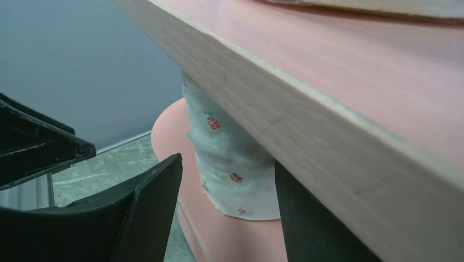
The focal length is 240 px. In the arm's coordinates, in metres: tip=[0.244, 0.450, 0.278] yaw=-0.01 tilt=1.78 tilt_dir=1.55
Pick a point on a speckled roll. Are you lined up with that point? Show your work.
Speckled roll: pixel (230, 163)
Spot straight below the gripper: (227, 159)
Gap right in the image ≈ 0.002 m
Gap up in the image ≈ -0.002 m
Image right, in the arm's axes = (cos(yaw), sin(yaw)) = (cos(-0.01), sin(-0.01)) = (1.000, -0.010)
Image up, in the arm's axes = (-sin(yaw), cos(yaw)) = (0.010, 1.000)
Move = gap right * image right + gap up * image up = 0.002 * (1.000, -0.010) + (-0.002) * (0.010, 1.000) = (0.002, -0.002) m
New position = tip + move = (0.244, 0.450) + (0.002, -0.002) = (0.246, 0.448) m
Distance to move = sqrt(0.002^2 + (-0.002)^2) = 0.003 m
Lined up (within 0.02 m)? 0.003 < 0.02, so yes
